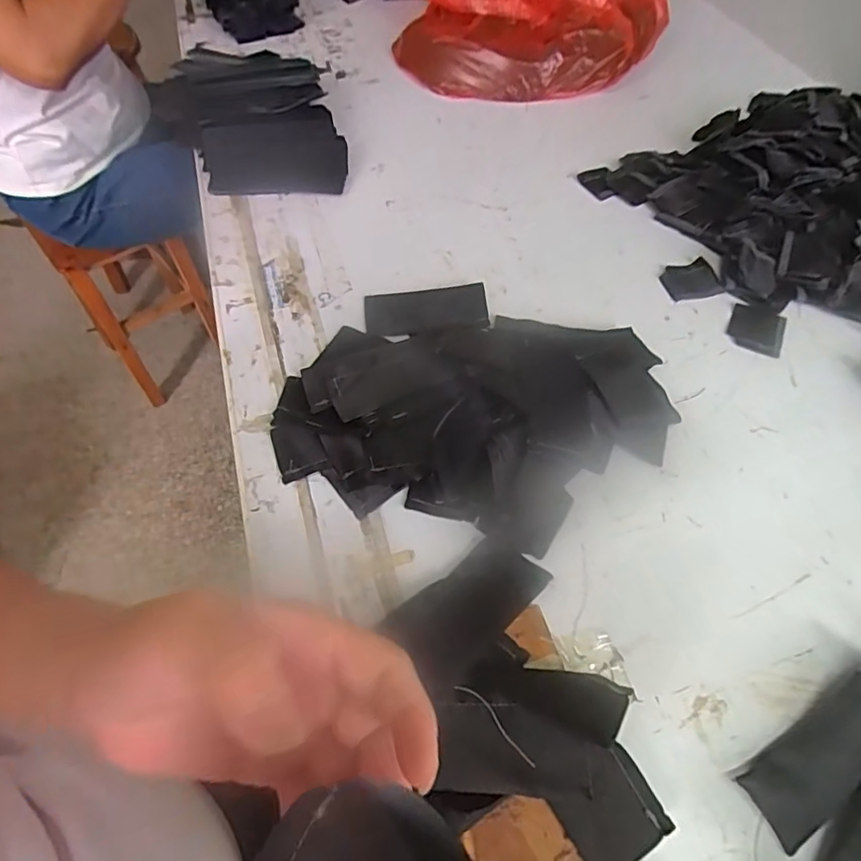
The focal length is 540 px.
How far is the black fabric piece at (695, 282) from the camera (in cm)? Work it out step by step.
Edge pixels: (664, 288), (716, 273)
True span ~ 5.5 cm
Apparent span = sqrt((716 - 664)**2 + (288 - 273)**2) = 54 px
Depth = focal length * true span / apparent span = 540 * 5.5 / 54 = 55.0 cm
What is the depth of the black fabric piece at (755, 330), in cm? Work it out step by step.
Edge pixels: (729, 319), (783, 336)
True span ~ 5.4 cm
Apparent span = sqrt((783 - 729)**2 + (336 - 319)**2) = 57 px
Depth = focal length * true span / apparent span = 540 * 5.4 / 57 = 51.2 cm
